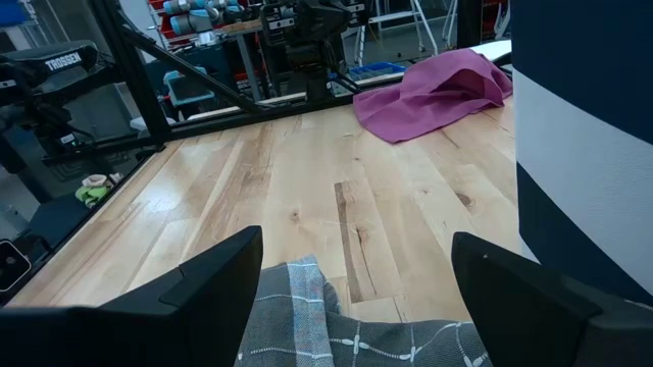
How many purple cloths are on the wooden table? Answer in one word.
One
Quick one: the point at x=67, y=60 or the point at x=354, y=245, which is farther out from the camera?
the point at x=67, y=60
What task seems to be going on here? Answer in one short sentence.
A gripper seems to be picking up or handling a cloth on a table.
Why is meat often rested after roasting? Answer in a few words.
So it keeps its juices.
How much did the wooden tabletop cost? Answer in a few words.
Can't tell from the photo.
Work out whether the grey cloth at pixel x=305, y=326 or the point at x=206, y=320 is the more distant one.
the grey cloth at pixel x=305, y=326
